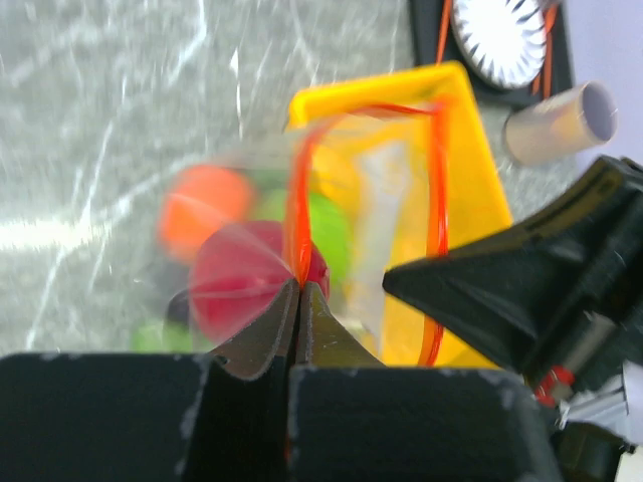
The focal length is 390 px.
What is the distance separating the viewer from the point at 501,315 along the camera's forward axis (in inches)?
7.35

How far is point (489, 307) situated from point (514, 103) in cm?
52.9

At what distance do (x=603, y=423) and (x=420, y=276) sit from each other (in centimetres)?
67.6

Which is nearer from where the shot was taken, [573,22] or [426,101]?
[426,101]

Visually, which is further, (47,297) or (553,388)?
(47,297)

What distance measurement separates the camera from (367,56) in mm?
494

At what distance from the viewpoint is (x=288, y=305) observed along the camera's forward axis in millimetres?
113

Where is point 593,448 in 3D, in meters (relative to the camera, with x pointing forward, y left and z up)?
(0.427, -0.300, -0.225)

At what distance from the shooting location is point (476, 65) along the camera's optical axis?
56.5 centimetres

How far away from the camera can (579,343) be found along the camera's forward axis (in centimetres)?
15.9

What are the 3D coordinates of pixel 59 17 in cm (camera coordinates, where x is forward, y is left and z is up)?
(34.4, 23.0, 20.0)

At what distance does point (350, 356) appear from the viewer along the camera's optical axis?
7.8cm

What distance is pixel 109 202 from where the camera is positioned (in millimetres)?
349

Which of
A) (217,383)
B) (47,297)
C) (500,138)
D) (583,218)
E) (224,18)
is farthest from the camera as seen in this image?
(500,138)

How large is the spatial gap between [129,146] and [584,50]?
0.784m

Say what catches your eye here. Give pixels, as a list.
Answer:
- thin orange-red zipper strip (297, 201)

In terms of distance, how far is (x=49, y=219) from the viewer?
32.7 centimetres

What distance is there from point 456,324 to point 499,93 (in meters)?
0.515
